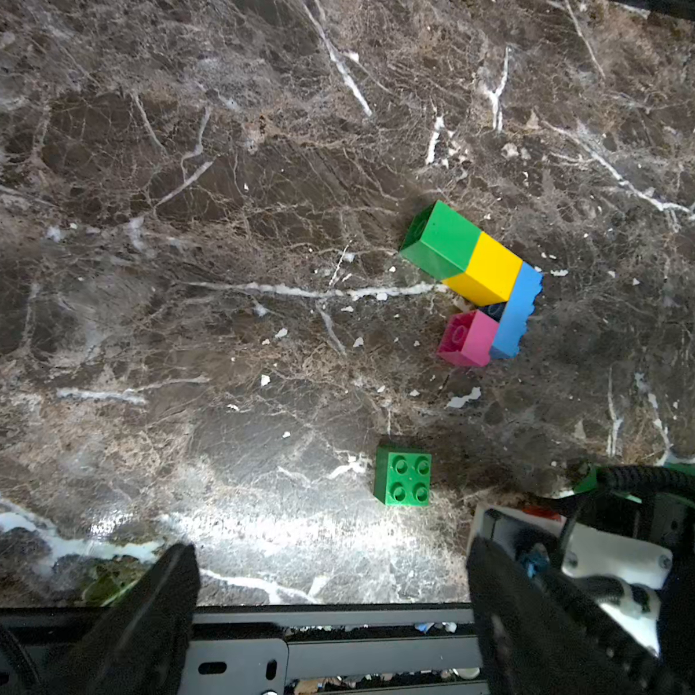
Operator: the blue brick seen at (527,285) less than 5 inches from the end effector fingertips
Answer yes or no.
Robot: no
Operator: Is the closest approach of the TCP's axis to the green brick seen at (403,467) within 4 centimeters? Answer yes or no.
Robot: no
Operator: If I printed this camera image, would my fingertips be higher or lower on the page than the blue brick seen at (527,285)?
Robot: lower
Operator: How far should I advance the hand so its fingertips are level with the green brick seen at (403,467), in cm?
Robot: 12.8 centimeters
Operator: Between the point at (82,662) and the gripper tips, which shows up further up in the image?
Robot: the gripper tips
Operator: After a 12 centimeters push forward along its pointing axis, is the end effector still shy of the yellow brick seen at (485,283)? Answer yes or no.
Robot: yes
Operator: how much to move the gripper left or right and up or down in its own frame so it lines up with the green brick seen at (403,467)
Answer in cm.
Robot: 5.1 centimeters to the right, 9.6 centimeters down
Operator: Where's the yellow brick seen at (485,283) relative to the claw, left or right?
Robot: right
